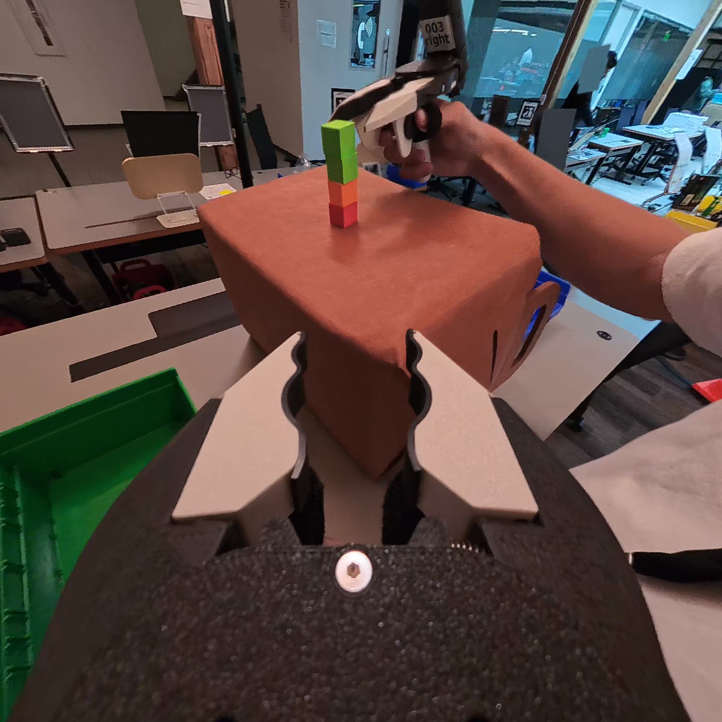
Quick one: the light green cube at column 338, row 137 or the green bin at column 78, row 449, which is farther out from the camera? green bin
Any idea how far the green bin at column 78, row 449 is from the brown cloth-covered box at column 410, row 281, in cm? 49
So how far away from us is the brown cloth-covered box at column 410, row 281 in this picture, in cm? 29
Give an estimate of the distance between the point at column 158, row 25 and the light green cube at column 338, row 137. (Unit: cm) 743
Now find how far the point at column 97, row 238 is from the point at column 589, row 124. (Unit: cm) 621
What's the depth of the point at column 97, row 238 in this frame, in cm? 144
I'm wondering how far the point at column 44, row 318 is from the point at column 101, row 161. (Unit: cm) 351
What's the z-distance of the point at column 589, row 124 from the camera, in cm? 444
